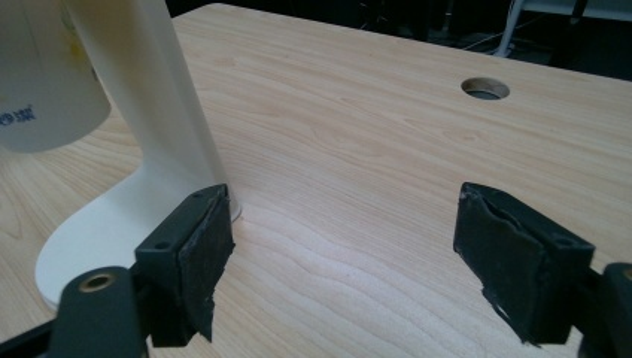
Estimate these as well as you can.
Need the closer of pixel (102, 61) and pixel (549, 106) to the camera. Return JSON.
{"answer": "pixel (102, 61)"}

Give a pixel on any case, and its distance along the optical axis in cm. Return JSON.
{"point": null, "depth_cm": null}

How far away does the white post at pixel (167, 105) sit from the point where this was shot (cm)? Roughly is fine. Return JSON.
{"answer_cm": 18}

